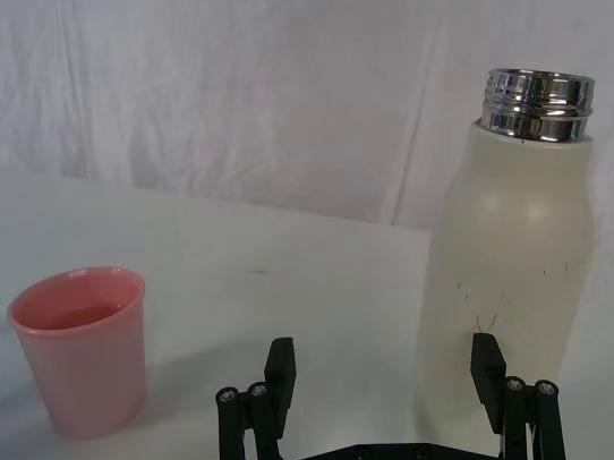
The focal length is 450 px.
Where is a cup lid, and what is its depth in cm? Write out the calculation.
Pixel: (538, 107)
Edges: (484, 101), (592, 109)
Apparent size = √((592 - 484)² + (109 - 101)²) = 108 px
True size ≈ 3.7 cm
Distance = focal length × true size / apparent size = 450 × 3.7 / 108 = 15.4 cm
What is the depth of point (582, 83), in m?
0.150
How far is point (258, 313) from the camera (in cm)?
39.7
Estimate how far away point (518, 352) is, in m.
0.179
